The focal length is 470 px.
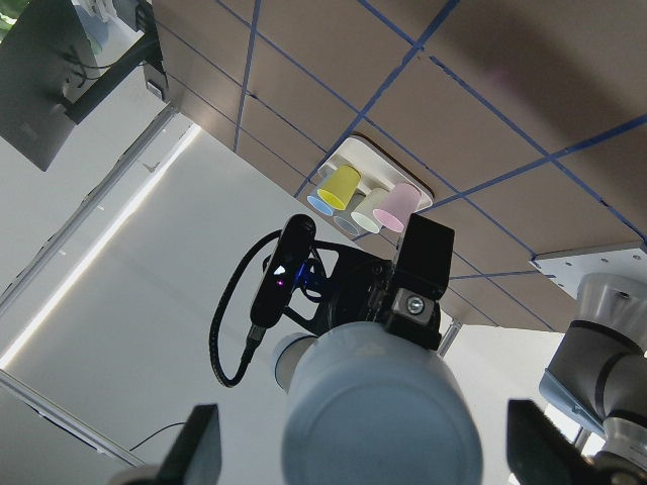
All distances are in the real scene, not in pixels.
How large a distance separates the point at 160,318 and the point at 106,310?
272 mm

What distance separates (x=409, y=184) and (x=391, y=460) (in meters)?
0.850

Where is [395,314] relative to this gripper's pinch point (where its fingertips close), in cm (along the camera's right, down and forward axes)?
(1.6, -2.9, 2.5)

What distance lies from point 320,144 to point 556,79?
59.6 cm

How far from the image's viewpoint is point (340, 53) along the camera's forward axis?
0.730 m

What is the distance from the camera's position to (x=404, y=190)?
0.953m

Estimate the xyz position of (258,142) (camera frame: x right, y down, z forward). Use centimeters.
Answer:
(-18.5, -27.4, 129.2)

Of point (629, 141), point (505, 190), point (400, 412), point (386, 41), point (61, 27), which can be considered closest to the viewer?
point (400, 412)

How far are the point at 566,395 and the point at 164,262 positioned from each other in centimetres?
218.9

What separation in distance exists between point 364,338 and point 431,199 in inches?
32.07

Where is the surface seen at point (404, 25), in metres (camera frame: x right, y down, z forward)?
(0.101, -0.277, 0.600)

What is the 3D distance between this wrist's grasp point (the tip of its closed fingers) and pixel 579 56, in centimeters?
48.6

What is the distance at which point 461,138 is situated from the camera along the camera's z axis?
0.732 meters

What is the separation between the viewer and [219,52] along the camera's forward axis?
968 mm

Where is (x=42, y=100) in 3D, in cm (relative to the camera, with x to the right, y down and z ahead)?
(-67.0, -33.7, 111.1)

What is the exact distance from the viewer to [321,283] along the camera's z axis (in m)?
0.347

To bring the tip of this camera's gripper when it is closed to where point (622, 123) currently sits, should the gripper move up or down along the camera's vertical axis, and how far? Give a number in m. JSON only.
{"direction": "up", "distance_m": 0.192}

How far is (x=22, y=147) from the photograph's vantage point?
114.4 centimetres

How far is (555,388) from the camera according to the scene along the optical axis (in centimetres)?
75.1

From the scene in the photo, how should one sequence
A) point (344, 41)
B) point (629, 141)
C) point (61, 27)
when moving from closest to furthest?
point (629, 141) < point (344, 41) < point (61, 27)

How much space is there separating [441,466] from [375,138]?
0.804 meters

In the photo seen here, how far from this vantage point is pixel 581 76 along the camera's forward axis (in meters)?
0.507

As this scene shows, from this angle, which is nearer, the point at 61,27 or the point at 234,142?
the point at 61,27

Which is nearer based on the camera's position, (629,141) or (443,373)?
(443,373)

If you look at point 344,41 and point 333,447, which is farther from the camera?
point 344,41

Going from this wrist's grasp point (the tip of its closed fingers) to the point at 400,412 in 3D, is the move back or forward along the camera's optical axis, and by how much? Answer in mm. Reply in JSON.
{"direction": "back", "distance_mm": 23}

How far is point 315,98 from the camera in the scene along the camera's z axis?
896mm
